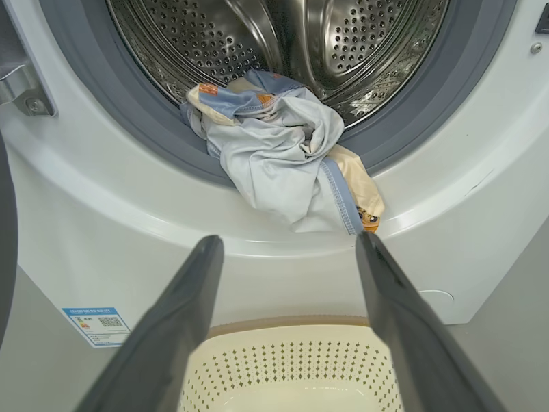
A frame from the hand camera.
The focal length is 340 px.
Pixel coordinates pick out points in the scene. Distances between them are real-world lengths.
> Straight-line distance, point column 338, row 25 to point column 327, row 44? No need to be exact. Tell me briefly.
Roughly 34 mm.
> Which sits closer to the camera, point column 338, row 25 or point column 14, row 81, in this frame? Tell me briefly.
Looks like point column 14, row 81.
> Which is closer to where the photo was taken from, point column 228, row 111 or point column 327, row 44? Tell me briefly.
The nearer one is point column 228, row 111.
> Between point column 55, row 216 and point column 158, row 132, how far is it? No need to be exact. Tell me briefly.
Estimated: 127 mm.
> What distance is point column 55, row 216 from the camera at? No need to be exact. Tell me briefly.
I'd say 309 mm.
